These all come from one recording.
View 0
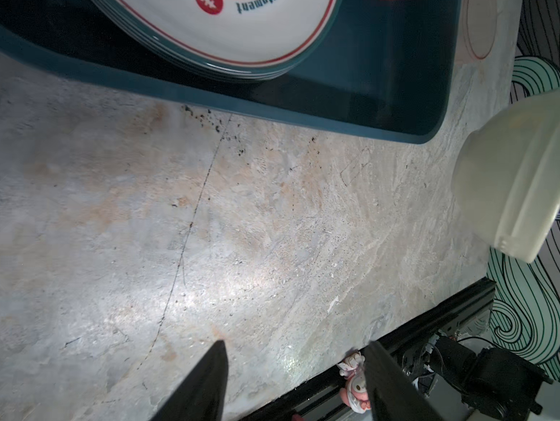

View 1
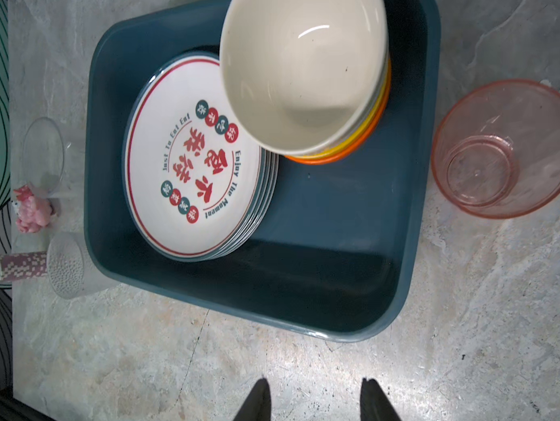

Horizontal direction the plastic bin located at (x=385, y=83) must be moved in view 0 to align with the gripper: left.
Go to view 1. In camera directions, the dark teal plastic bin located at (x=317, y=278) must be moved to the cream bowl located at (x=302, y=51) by 1cm to the left, 18cm up and 6cm back.
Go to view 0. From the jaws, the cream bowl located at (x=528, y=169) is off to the right as seen in the photo.
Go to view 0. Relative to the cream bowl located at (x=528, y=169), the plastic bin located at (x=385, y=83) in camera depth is farther.
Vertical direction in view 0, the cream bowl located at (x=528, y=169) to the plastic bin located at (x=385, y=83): up.
